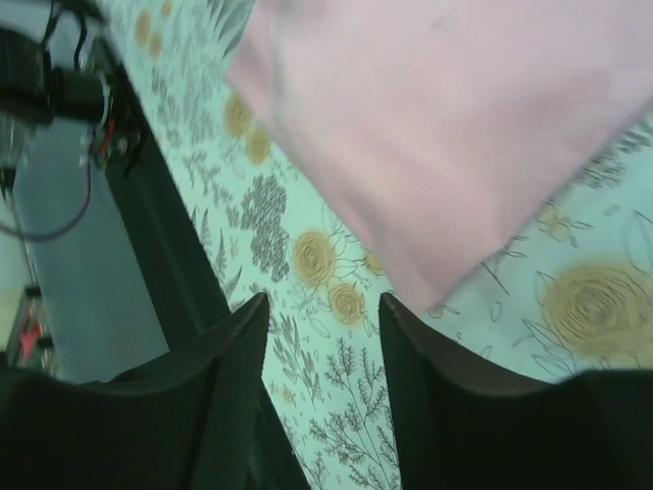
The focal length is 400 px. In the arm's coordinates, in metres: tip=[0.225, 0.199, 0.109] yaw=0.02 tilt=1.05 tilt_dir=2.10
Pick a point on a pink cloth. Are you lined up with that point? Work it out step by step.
Pink cloth: at (434, 117)
Where the gripper would land if lowered vertically: (425, 284)
Gap right in the picture ≈ 0.008 m
Gap up in the picture ≈ 0.085 m
Picture right, in the arm's axes = (cos(yaw), sin(yaw)) = (cos(0.02), sin(0.02)) = (1.000, 0.020)
Picture up, in the arm's axes = (-sin(yaw), cos(yaw)) = (-0.020, 1.000)
Move = gap right · picture right + gap up · picture up = 0.008 · (1.000, 0.020) + 0.085 · (-0.020, 1.000) = (0.006, 0.085) m
Goal = tip + move = (0.225, 0.199) + (0.006, 0.085) = (0.231, 0.284) m
Length of the move = √(0.006² + 0.085²) = 0.085 m
Lined up (within 0.02 m)? 0.085 ≥ 0.02, so no
